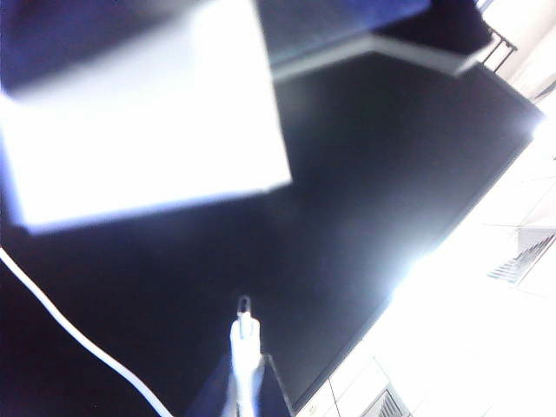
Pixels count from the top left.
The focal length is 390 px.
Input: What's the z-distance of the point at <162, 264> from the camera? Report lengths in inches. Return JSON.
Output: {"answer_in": 13.7}
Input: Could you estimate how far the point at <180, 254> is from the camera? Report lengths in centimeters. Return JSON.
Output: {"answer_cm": 34.7}
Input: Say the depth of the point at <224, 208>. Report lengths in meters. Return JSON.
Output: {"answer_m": 0.346}
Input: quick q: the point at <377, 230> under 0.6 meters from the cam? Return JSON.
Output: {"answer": true}
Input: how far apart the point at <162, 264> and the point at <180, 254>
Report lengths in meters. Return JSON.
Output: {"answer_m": 0.018}
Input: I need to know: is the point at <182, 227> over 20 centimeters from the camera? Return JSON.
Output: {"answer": true}
